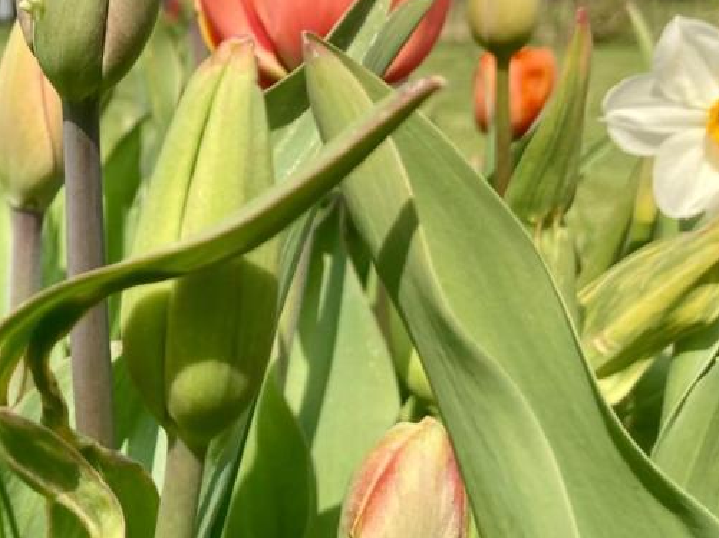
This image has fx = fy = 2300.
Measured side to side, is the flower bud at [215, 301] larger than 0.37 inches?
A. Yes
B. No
A

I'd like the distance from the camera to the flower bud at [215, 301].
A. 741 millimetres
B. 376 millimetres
B

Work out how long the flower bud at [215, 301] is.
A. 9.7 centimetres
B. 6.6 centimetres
B

